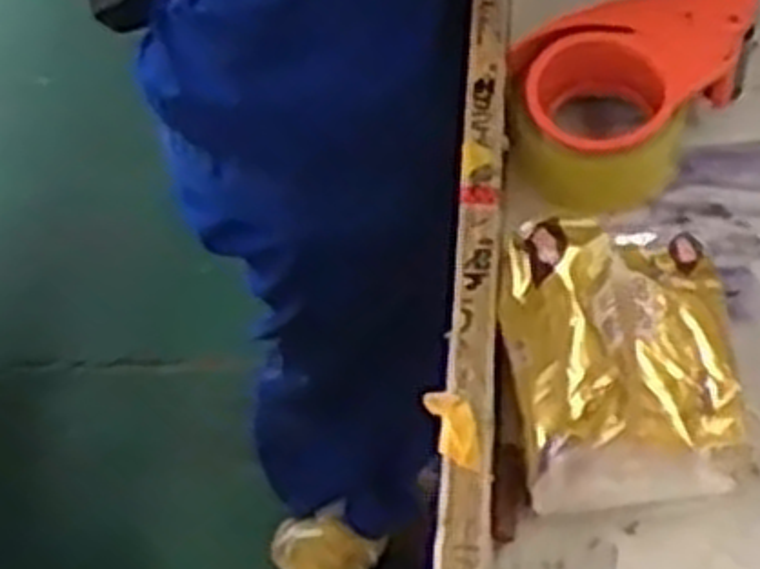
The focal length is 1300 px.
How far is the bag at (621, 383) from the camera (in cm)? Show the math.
Opposite edges: (599, 220), (599, 511)
Real size ≈ 14.5 cm
Size in the image = 511 − 220 = 291 px
Distance = focal length × real size ÷ size in the image = 1300 × 14.5 ÷ 291 = 64.8 cm
